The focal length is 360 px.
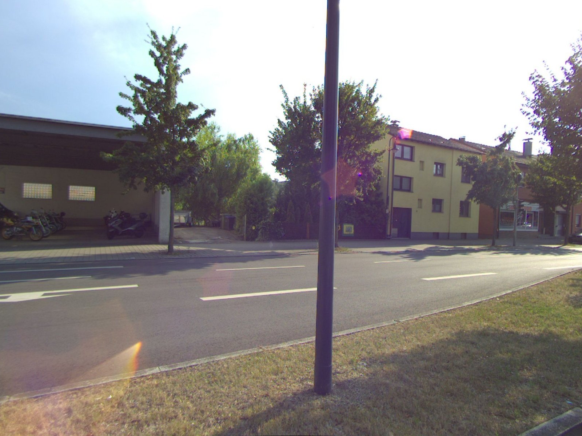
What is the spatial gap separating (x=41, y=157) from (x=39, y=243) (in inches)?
518

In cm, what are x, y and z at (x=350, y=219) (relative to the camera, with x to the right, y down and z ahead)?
(402, 13, 2396)

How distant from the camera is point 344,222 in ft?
77.5

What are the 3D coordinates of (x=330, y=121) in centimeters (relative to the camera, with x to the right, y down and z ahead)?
(30, -69, 268)

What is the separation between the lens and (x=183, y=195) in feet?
91.0

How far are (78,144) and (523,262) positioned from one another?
21385 mm

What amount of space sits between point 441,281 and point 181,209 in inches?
830

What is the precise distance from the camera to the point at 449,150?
28.6m

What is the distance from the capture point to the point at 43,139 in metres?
18.4

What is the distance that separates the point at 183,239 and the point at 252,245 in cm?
372

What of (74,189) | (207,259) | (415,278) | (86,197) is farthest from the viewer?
(74,189)

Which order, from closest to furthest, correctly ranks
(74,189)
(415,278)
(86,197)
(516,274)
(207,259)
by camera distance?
(415,278) → (516,274) → (207,259) → (86,197) → (74,189)

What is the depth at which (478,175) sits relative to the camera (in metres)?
22.8

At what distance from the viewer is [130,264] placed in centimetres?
1063

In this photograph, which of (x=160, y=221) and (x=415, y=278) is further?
(x=160, y=221)

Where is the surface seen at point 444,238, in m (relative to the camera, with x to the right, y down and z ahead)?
(11.29, 1.44, 26.16)

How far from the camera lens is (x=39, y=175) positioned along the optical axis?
3121 cm

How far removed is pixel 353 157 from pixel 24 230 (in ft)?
51.9

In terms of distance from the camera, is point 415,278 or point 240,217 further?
point 240,217

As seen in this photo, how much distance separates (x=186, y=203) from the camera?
102 ft

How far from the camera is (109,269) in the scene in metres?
9.65

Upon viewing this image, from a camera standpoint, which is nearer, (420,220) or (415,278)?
(415,278)

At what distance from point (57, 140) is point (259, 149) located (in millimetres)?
14833
